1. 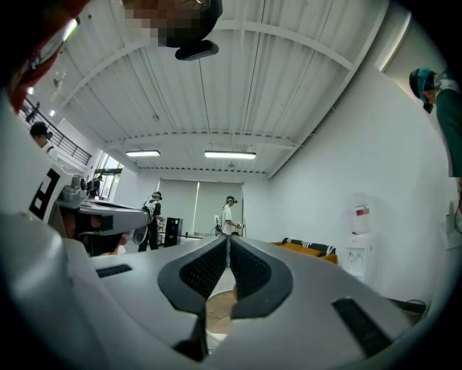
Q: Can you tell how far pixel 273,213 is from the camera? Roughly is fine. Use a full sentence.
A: In this image, the depth of pixel 273,213 is roughly 3.5 m.
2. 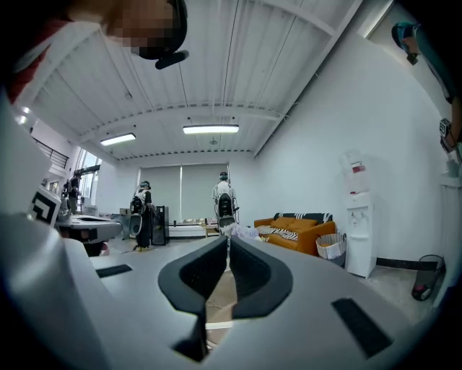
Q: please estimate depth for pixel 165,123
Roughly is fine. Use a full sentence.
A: Relative to the camera, pixel 165,123 sits at a depth of 2.1 m.
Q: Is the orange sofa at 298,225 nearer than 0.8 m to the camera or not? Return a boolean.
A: false
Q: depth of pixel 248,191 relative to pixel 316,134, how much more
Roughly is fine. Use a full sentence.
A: From the viewpoint, pixel 248,191 is farther than pixel 316,134 by approximately 2.2 m.
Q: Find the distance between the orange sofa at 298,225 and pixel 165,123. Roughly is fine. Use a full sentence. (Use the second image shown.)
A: The distance of the orange sofa at 298,225 from pixel 165,123 is about 3.5 m.
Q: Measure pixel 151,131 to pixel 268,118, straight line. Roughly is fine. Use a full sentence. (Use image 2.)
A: The distance separating pixel 151,131 and pixel 268,118 is roughly 2.9 m.
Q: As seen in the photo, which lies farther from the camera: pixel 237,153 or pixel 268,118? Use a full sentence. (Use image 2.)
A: Comparing pixel 268,118 and pixel 237,153, the more distant object is pixel 237,153.
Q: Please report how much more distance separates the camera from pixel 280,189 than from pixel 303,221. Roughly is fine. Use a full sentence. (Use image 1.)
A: Seen from the camera, pixel 280,189 lies further off than pixel 303,221 by about 1.2 m.
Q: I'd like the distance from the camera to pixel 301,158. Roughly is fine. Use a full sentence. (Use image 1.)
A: From the lens, pixel 301,158 is about 2.2 m away.
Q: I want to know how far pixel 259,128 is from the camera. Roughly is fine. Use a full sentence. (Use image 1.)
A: The range from the camera to pixel 259,128 is 2.1 m.
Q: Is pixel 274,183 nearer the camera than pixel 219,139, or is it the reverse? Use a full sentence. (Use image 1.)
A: Of pixel 274,183 and pixel 219,139, the one in front from the camera's view is pixel 219,139.
